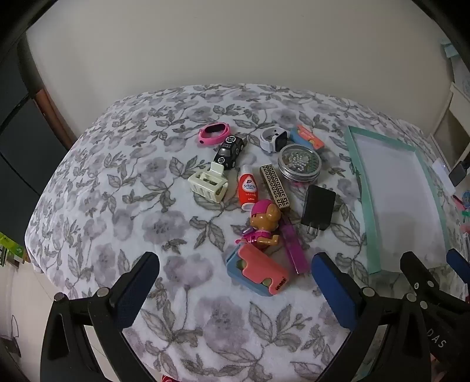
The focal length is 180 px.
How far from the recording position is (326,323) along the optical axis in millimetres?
165

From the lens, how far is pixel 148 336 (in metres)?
0.17

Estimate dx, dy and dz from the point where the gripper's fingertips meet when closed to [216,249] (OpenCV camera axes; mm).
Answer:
(-23, 28, 102)

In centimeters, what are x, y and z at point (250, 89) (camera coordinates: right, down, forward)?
(4.7, -32.5, 45.0)

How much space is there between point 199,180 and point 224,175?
54 mm

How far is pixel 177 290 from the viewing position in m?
0.21

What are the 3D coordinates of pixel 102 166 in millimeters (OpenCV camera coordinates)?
(-326, -87, 351)

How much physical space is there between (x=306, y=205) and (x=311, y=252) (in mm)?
65

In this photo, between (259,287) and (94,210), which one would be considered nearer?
(259,287)

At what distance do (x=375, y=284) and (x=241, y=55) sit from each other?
0.64 meters

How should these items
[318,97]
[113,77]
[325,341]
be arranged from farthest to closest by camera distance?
[113,77] → [318,97] → [325,341]

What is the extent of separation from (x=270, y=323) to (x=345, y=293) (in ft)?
0.49

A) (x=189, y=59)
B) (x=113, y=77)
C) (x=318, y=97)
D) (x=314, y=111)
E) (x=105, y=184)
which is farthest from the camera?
(x=113, y=77)

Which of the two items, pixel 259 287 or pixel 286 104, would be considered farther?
pixel 286 104

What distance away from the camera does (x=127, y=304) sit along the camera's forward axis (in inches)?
2.60

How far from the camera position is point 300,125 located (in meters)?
0.35

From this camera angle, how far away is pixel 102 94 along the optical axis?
1.926 ft

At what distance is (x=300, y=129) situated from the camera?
0.31 meters

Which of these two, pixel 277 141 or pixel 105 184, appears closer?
pixel 277 141

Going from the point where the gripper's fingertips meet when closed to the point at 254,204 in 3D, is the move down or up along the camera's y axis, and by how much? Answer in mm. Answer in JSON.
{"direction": "up", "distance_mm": 31}

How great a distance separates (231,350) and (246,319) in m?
0.05

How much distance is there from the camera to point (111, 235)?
0.25 metres

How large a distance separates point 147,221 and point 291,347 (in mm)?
271

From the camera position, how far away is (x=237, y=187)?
0.28 metres

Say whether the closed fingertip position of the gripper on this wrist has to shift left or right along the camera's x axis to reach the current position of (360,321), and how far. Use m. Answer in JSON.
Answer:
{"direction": "right", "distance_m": 0.050}

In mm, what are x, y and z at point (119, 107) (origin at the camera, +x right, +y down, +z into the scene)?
(-450, -369, 531)

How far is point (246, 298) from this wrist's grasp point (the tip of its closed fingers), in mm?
106
